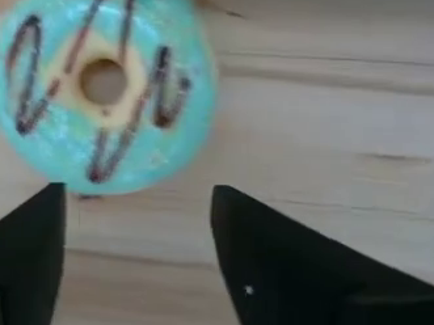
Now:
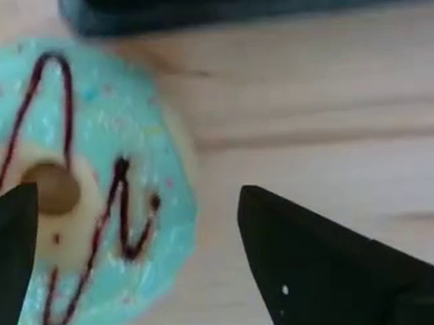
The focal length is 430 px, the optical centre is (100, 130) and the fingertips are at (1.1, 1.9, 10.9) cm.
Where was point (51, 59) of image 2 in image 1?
out of view
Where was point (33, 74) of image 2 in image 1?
out of view
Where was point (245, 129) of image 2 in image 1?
[260, 62]
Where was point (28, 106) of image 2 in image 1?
[98, 5]
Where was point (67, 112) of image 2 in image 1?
[127, 12]
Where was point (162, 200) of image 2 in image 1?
[191, 84]
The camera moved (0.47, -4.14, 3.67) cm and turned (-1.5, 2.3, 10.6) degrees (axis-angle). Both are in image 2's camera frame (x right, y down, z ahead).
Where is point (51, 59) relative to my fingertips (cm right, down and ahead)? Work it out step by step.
Match in image 1: out of view, so can't triangulate
Depth ≈ 11.0 cm
Right of the camera = (x - centre x) · depth / focal length = (51 - 100) · 11.0 / 430 = -1.3 cm
Down from the camera = (y - centre y) · depth / focal length = (59 - 130) · 11.0 / 430 = -1.8 cm
Offset = (right, down, depth) - fingertips = (-1.3, -1.8, 11.0) - (1.1, 1.9, 10.9) = (-2.4, -3.7, 0.1) cm
Between the fingers? no
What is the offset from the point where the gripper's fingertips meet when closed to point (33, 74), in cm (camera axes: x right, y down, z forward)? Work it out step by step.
Match in image 1: out of view, so can't triangulate
Depth ≈ 11.0 cm
Right of the camera = (x - centre x) · depth / focal length = (33 - 100) · 11.0 / 430 = -1.7 cm
Down from the camera = (y - centre y) · depth / focal length = (74 - 130) · 11.0 / 430 = -1.4 cm
Offset = (right, down, depth) - fingertips = (-1.7, -1.4, 11.0) - (1.1, 1.9, 10.9) = (-2.8, -3.3, 0.1) cm
Between the fingers? no
